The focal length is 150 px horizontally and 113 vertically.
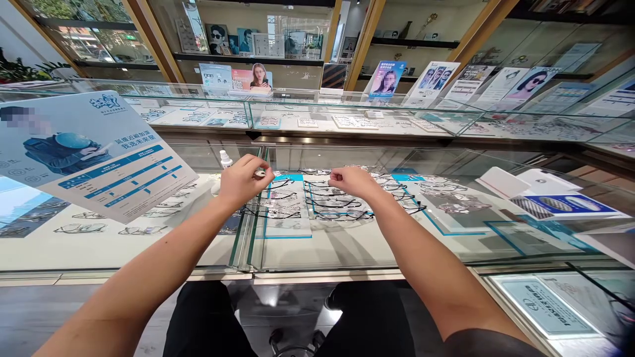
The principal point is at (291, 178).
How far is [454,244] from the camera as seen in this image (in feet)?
1.844

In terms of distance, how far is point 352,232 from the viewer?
0.563 metres

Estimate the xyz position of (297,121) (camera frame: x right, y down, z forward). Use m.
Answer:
(0.049, -0.663, 1.361)

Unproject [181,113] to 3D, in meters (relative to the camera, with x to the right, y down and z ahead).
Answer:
(-1.018, -0.792, 1.420)

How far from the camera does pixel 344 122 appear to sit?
1379 millimetres

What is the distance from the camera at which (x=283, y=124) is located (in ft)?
4.332

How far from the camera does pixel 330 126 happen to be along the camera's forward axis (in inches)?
51.78

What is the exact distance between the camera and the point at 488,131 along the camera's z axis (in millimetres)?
1461

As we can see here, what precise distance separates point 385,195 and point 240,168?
29.4 centimetres

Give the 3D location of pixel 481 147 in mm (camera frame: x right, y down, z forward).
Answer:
(2041, -443, 1653)

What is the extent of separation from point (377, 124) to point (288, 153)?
87.0 centimetres

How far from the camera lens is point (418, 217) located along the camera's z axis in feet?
2.102

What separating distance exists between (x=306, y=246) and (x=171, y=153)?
0.537 m

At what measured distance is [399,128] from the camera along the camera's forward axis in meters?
1.382

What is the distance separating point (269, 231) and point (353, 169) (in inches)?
14.70

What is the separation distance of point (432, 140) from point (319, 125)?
3.753ft

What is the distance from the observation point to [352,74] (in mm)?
1734

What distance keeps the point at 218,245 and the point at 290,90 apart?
2.052 meters
